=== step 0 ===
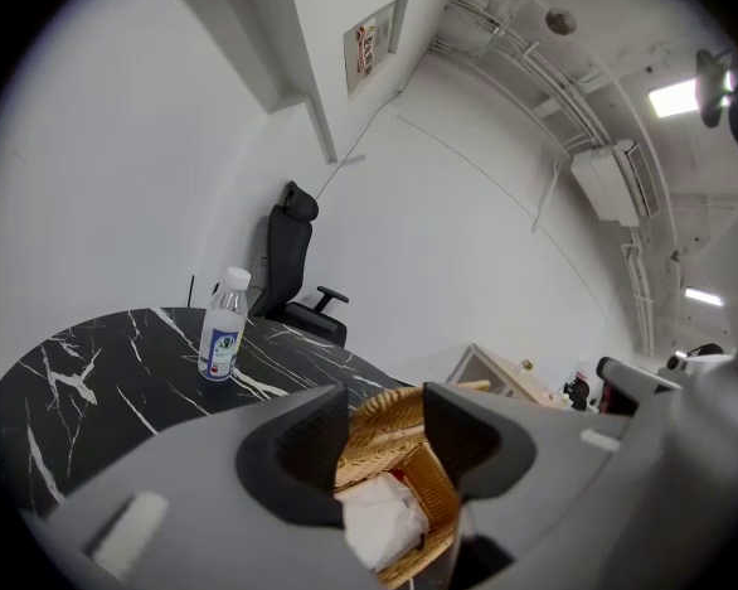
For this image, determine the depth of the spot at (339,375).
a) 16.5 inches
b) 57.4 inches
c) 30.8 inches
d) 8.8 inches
a) 16.5 inches

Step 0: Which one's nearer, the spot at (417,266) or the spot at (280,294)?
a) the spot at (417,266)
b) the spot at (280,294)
b) the spot at (280,294)

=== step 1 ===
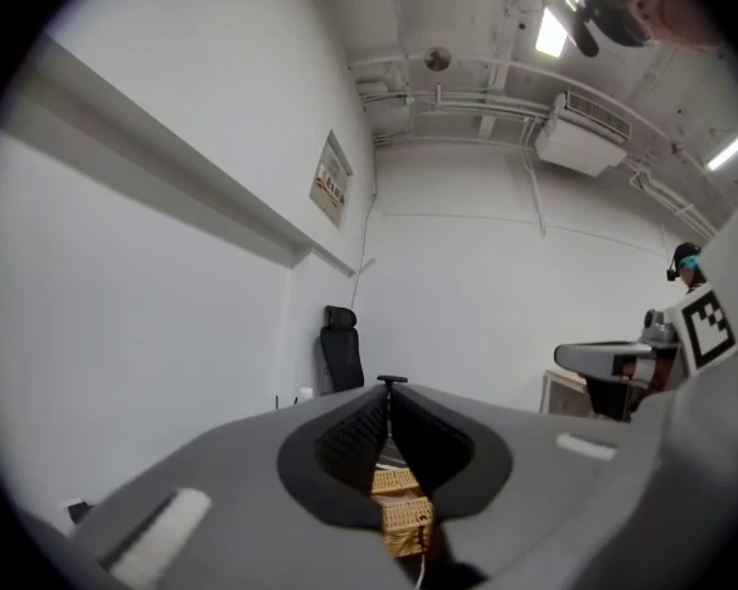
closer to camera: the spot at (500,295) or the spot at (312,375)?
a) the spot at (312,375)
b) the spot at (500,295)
a) the spot at (312,375)

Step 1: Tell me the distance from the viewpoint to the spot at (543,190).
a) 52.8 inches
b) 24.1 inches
a) 52.8 inches

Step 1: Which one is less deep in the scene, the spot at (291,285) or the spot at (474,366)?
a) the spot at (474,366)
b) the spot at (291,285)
b) the spot at (291,285)

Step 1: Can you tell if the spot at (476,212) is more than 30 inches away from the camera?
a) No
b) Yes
b) Yes

